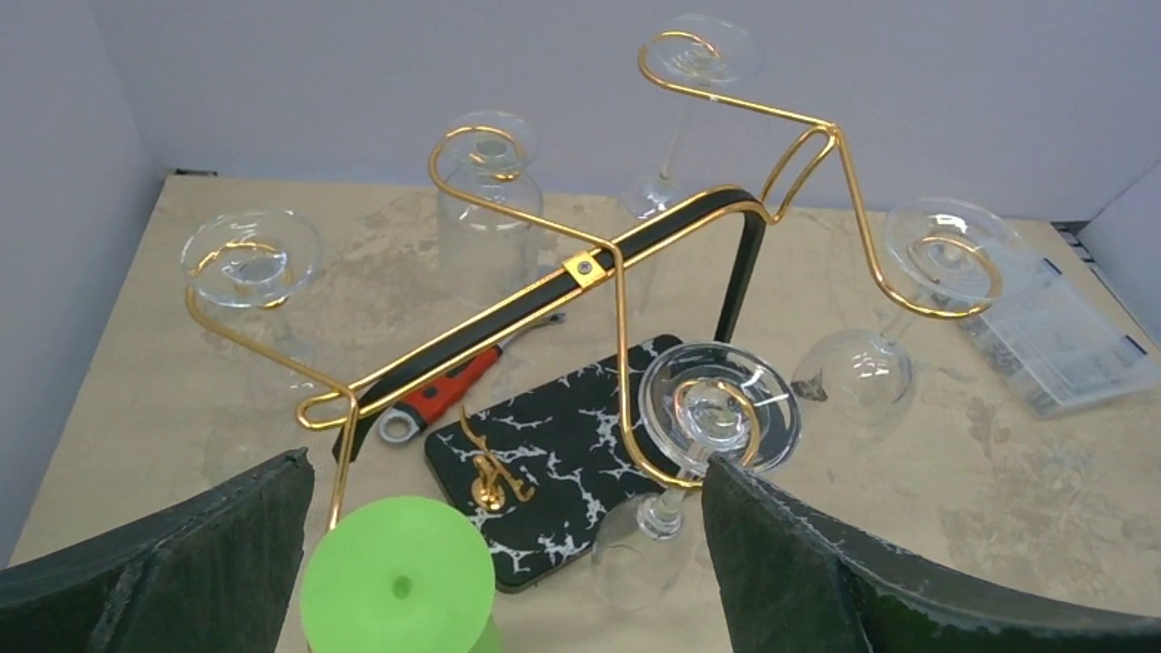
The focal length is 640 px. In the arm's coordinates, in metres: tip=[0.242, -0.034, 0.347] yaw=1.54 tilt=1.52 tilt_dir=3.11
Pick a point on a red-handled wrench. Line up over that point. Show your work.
Red-handled wrench: at (420, 408)
Where the gripper would land: (479, 622)
Error right in the picture ~ -0.052 m
Error up in the picture ~ 0.225 m
Picture right, in the arm's axes = (cos(yaw), sin(yaw)) = (cos(1.54), sin(1.54)) = (0.031, 1.000)
Picture up, in the arm's axes = (-sin(yaw), cos(yaw)) = (-1.000, 0.031)
Move = error right * picture right + error up * picture up = -0.052 * (0.031, 1.000) + 0.225 * (-1.000, 0.031) = (-0.227, -0.045) m
Goal = tip + move = (0.242, -0.034) + (-0.227, -0.045) = (0.015, -0.079) m
Length of the move = sqrt((-0.227)**2 + (-0.045)**2) = 0.231 m
Already lined up (within 0.02 m)? 0.231 >= 0.02, so no
